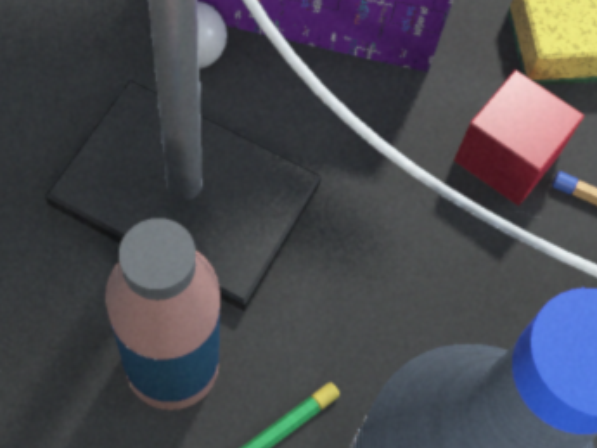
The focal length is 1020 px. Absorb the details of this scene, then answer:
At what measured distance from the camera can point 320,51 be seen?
624 mm

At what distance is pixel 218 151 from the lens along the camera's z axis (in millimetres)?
574

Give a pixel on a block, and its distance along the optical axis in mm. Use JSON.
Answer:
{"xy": [516, 137], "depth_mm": 557}

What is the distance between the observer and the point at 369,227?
1.897 ft

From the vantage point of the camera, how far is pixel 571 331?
239 millimetres

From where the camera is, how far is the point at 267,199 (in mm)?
564
